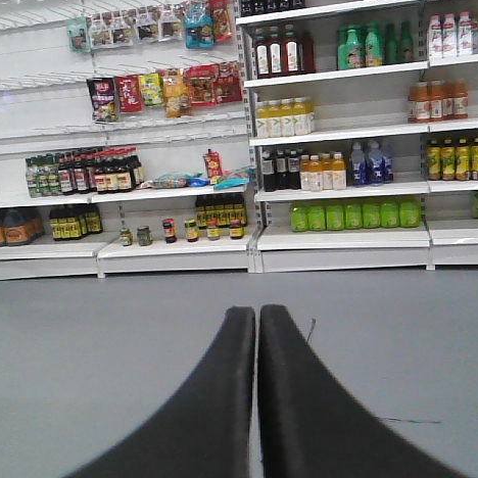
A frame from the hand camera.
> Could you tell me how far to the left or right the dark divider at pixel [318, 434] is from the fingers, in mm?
8 mm right
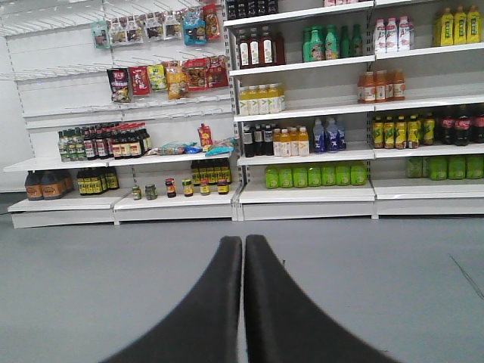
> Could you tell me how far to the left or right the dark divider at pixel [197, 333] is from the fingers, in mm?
8 mm left
